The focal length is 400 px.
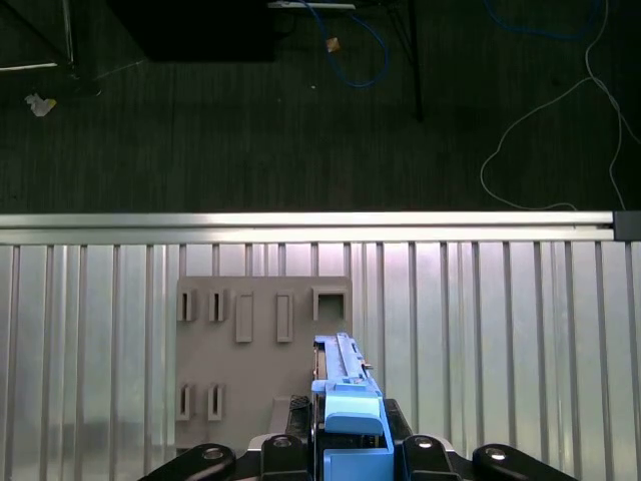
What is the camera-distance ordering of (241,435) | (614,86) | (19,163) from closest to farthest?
(241,435) → (19,163) → (614,86)

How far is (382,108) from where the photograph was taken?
4.430ft

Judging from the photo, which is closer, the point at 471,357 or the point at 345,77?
the point at 471,357

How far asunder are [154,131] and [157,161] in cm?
10.2

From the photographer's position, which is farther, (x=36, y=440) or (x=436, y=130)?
(x=436, y=130)

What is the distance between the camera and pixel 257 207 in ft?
4.319

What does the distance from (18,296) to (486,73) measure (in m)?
1.468

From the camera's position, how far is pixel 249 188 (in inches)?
51.89

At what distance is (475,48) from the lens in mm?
1382

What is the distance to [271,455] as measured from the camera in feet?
0.330

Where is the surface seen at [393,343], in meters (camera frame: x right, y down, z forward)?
(0.088, 0.119, 0.482)

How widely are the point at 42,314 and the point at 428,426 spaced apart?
48.2 centimetres

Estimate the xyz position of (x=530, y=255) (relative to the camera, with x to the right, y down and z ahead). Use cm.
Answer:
(26.3, 1.2, 49.5)

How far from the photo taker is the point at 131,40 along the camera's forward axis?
1.324 meters

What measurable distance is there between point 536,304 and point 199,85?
123.8 cm

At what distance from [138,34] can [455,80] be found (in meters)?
1.039

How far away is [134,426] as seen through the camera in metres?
0.464

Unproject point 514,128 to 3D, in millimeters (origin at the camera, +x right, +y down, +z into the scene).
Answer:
(674, -407, 1372)

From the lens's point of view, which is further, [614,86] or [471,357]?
[614,86]

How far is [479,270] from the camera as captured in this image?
0.492m

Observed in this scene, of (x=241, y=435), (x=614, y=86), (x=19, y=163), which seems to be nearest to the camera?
(x=241, y=435)

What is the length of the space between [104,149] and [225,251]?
1.071 metres

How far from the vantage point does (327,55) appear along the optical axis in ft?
4.432
